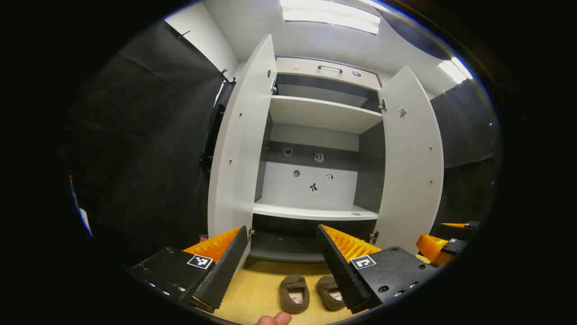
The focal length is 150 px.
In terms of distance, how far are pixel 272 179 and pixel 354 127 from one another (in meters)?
0.50

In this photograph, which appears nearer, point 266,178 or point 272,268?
point 272,268

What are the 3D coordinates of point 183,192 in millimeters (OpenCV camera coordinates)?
(-614, 195, 671)

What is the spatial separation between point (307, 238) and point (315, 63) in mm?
959

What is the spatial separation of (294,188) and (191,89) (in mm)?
898

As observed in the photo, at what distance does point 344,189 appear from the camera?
68.7 centimetres

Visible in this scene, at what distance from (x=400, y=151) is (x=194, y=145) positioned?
1.03 metres

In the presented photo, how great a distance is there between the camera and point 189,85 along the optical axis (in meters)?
0.59

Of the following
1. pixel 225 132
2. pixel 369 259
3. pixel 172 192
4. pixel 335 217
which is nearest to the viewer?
pixel 369 259

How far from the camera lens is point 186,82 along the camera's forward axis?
0.55 metres

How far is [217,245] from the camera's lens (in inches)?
3.72

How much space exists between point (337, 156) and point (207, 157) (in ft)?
2.54

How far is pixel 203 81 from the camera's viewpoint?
69.6cm

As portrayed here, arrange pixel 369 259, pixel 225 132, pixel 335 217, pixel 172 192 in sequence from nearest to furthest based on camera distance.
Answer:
pixel 369 259, pixel 225 132, pixel 335 217, pixel 172 192

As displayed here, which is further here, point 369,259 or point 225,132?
point 225,132

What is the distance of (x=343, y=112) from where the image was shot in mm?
516

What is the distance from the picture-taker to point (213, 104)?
890mm

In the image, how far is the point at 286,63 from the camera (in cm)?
51.0

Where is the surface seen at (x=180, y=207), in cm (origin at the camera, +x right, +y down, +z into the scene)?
(-63.2, 29.2, 63.8)

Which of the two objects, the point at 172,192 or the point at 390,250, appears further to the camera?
the point at 172,192

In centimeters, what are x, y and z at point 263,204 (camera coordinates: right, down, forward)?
(-9.5, 18.1, 53.5)

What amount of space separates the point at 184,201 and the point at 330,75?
3.549 feet

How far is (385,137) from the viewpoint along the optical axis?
0.46 m
